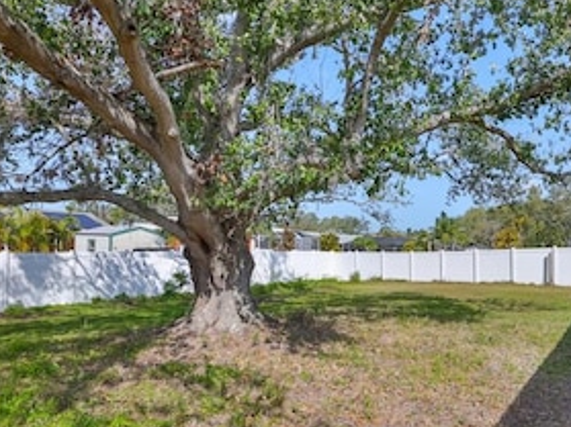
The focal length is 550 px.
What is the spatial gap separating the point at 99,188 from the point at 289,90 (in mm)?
3203

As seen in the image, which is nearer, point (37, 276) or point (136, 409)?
point (136, 409)

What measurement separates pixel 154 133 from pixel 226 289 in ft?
7.97

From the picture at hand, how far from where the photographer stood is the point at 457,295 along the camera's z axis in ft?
52.8

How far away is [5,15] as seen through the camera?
4469 mm

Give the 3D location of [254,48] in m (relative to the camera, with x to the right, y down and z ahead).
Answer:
(-0.30, -1.86, 6.44)

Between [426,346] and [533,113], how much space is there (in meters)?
3.85

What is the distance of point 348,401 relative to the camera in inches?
196

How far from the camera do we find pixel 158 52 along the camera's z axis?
6.52 metres

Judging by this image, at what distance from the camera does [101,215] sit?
129 feet

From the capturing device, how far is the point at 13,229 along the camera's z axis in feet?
58.2

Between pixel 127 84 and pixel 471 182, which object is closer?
pixel 127 84

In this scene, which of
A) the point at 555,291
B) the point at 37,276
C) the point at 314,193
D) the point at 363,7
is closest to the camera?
the point at 363,7

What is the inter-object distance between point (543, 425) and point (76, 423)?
3.82 metres

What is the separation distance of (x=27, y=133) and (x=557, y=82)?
741 centimetres

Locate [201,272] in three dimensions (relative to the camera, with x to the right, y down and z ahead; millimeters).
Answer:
(-1144, 876, 7976)

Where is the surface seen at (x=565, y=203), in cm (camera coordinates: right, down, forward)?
(1886, -67, 3448)

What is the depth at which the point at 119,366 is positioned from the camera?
6.36 metres

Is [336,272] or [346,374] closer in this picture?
[346,374]

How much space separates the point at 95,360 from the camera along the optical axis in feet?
22.2

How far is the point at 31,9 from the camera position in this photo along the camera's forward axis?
586cm

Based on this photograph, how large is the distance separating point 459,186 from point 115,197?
651 cm

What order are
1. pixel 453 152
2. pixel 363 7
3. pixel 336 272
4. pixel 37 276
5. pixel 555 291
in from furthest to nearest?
pixel 336 272 > pixel 555 291 > pixel 37 276 > pixel 453 152 > pixel 363 7
